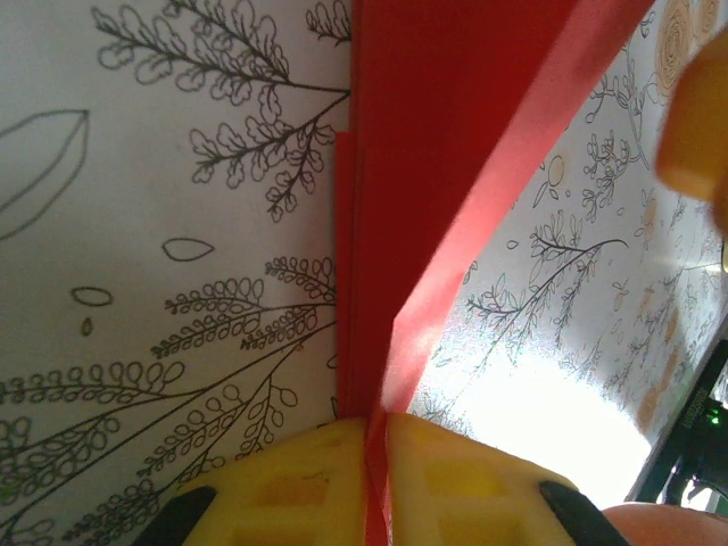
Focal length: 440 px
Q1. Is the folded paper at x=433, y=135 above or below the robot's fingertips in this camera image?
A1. Above.

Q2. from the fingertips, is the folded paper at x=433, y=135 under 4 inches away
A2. Yes.

